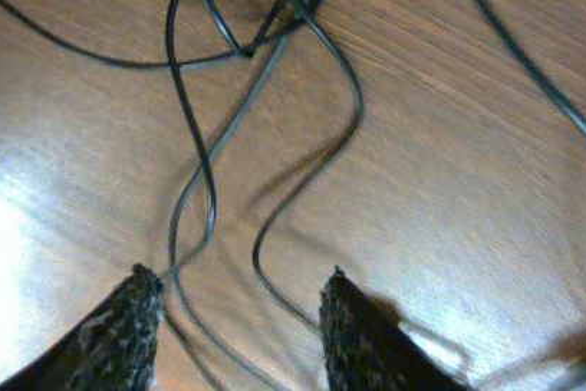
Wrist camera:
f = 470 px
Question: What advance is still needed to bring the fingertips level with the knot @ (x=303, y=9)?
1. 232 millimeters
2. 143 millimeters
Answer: 2. 143 millimeters

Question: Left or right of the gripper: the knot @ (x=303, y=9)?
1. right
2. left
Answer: 1. right

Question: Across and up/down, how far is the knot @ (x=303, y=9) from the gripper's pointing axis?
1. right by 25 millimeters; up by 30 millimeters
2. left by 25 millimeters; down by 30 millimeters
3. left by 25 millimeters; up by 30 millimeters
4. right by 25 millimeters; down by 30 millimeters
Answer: 1. right by 25 millimeters; up by 30 millimeters

